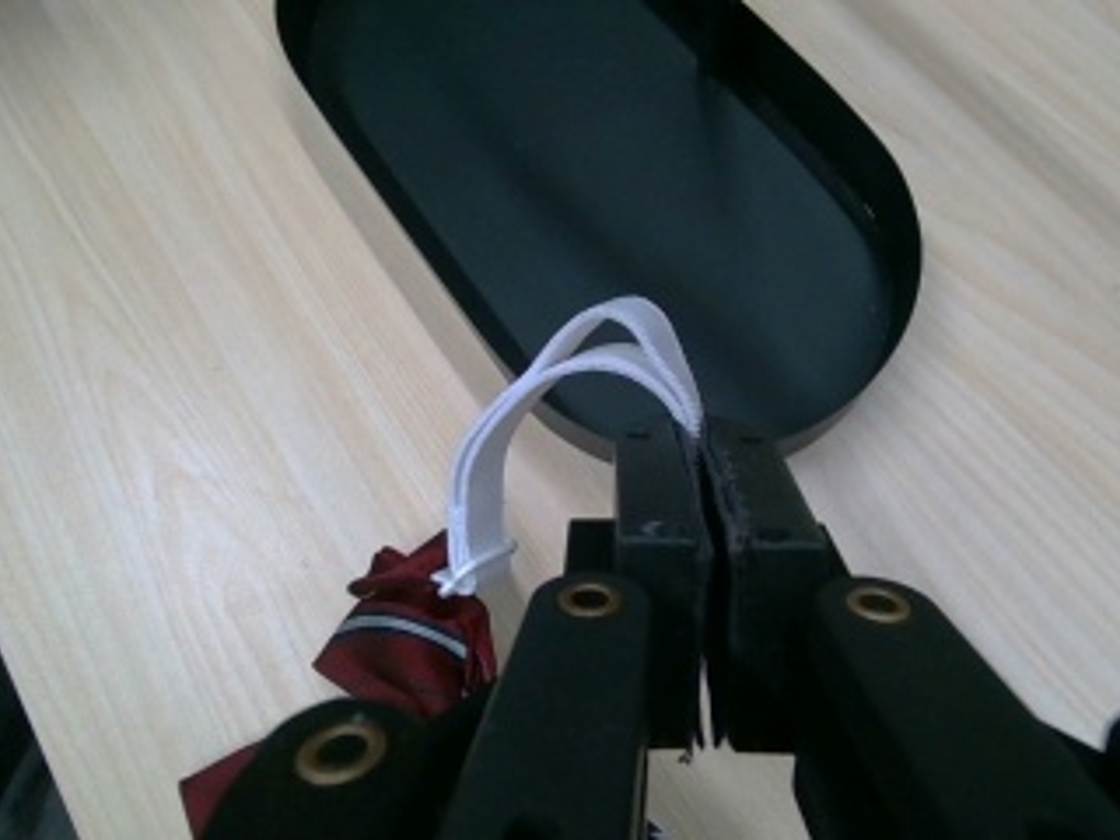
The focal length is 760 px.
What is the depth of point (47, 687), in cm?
24.3
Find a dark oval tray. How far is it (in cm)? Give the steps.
Pixel: (610, 148)
Edges: (324, 112), (917, 262)
Size in pixels = sqrt((917 - 324)^2 + (262 - 112)^2) = 612 px
Actual size ≈ 24.2 cm
Distance = focal length * actual size / size in pixels = 760 * 24.2 / 612 = 30.1 cm
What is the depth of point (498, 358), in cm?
26.9
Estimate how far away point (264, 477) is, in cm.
26.4
